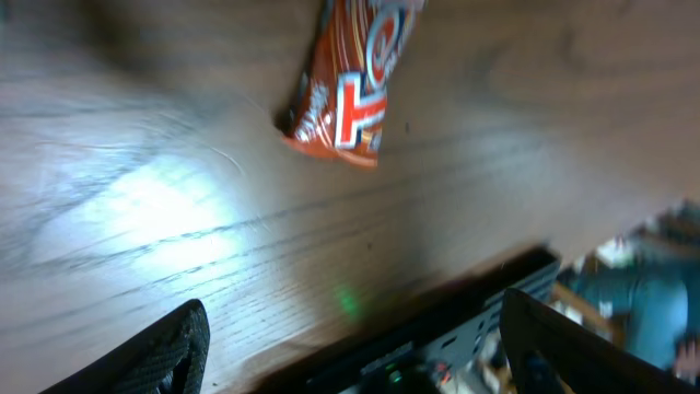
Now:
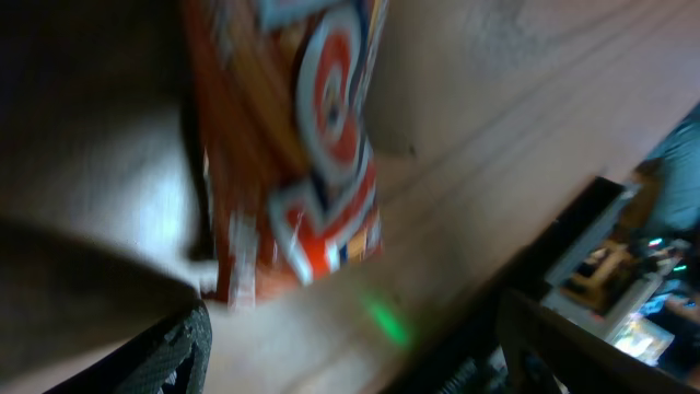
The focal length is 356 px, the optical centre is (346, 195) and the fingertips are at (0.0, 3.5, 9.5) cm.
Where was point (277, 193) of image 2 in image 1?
[345, 74]
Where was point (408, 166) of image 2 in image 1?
[401, 136]
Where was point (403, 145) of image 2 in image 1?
[402, 119]
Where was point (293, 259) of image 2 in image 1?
[338, 116]
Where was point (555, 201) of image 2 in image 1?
[503, 246]
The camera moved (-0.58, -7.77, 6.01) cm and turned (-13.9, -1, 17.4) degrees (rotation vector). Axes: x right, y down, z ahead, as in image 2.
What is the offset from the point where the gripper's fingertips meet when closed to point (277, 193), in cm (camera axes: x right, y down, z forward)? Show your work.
Same point in image 1: (345, 74)
Lens distortion: small
With the camera's turn undone = (345, 74) rotated by (13.9, 1, -17.4) degrees = (297, -26)
Shift in y = -26 - 193 = -219 px
Pixels from centre = -26 - 195 = -221 px
Depth = (focal length × move down - pixels from centre × move ahead) / shift = (356 × (-7.77) - (-221) × 6.01) / (-219) = (-2766.12 - (-1328.21)) / (-219) = -1437.91 / (-219) = 6.6 cm
Right of the camera = (x - centre x) × depth / focal length = (277 - 346) × 6.6 / 356 = -1.3 cm
Down from the camera = (y - centre y) × depth / focal length = (193 - 195) × 6.6 / 356 = 0.0 cm
From the fingertips = (right, down, depth) - fingertips = (-1.3, 0.0, 6.6) - (0.0, 3.5, 9.5) = (-1.3, -3.5, -2.9) cm
Between the fingers? no
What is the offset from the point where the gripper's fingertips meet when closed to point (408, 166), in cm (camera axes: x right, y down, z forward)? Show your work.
Same point in image 1: (401, 136)
Lens distortion: small
With the camera's turn undone = (401, 136) rotated by (13.9, 1, -17.4) degrees = (376, 26)
Shift in y = 26 - 166 = -140 px
Pixels from centre = 26 - 195 = -169 px
Depth = (focal length × move down - pixels from centre × move ahead) / shift = (356 × (-7.77) - (-169) × 6.01) / (-140) = (-2766.12 - (-1015.69)) / (-140) = -1750.43 / (-140) = 12.5 cm
Right of the camera = (x - centre x) × depth / focal length = (408 - 346) × 12.5 / 356 = 2.2 cm
Down from the camera = (y - centre y) × depth / focal length = (166 - 195) × 12.5 / 356 = -1.0 cm
From the fingertips = (right, down, depth) - fingertips = (2.2, -1.0, 12.5) - (0.0, 3.5, 9.5) = (2.2, -4.5, 3.0) cm
Between the fingers? no
